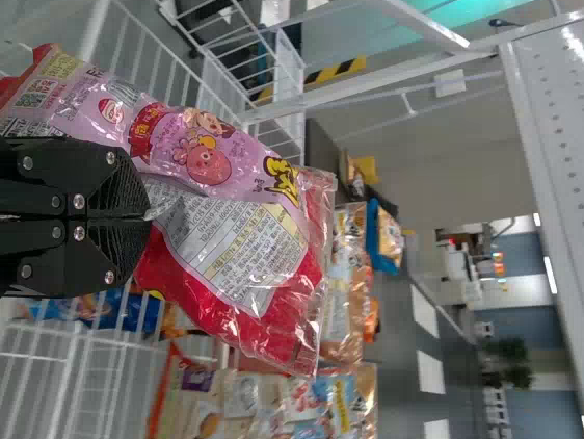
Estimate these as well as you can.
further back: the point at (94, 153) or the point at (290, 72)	The point at (290, 72)
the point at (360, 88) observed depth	0.5 meters
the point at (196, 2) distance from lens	2.2 meters
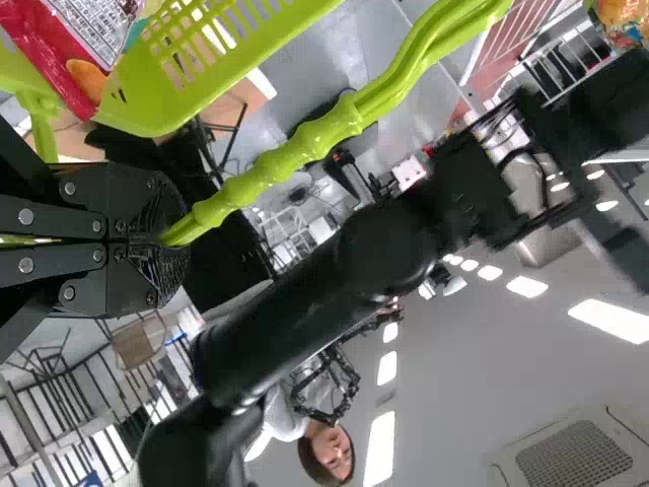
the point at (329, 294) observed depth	0.3 meters
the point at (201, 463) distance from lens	0.3 meters
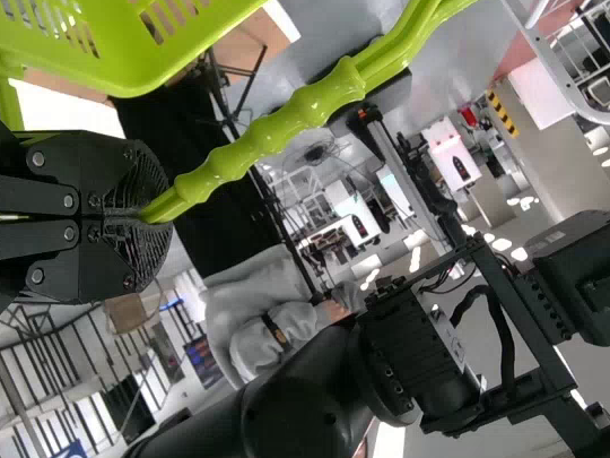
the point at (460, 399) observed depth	0.3 meters
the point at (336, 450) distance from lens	0.3 meters
